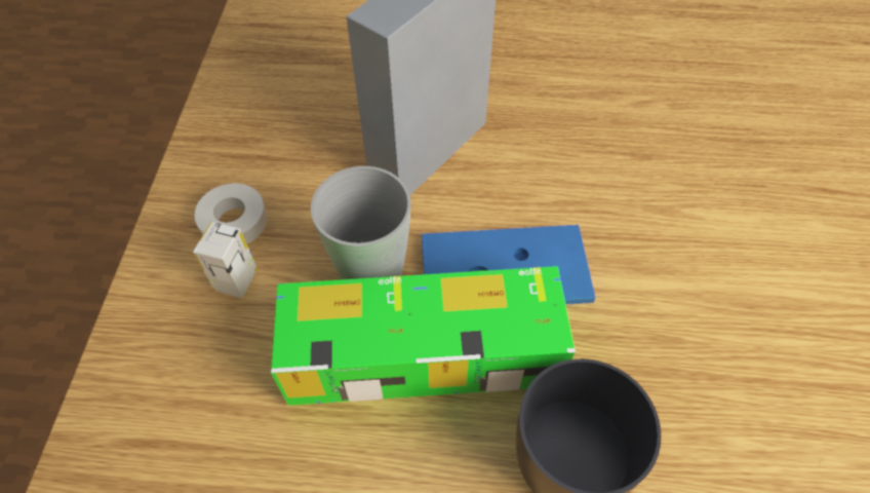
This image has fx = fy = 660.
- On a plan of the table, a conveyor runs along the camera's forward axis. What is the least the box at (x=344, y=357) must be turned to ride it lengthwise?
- 86°.
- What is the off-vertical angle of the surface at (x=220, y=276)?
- 0°.
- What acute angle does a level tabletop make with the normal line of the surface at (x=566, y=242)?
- 90°.
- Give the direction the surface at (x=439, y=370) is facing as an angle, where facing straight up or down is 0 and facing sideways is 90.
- 90°.
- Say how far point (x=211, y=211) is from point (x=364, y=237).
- 0.162 metres.
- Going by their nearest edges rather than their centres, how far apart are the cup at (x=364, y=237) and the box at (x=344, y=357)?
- 0.009 metres.
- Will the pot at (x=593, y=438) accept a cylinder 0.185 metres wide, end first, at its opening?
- No.
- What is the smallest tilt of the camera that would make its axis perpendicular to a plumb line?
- 56°.
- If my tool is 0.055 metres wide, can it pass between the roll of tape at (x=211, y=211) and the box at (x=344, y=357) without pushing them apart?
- Yes.
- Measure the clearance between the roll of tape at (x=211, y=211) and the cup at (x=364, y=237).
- 0.095 metres.
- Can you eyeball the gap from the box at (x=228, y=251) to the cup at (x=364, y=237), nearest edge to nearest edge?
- 0.076 metres.
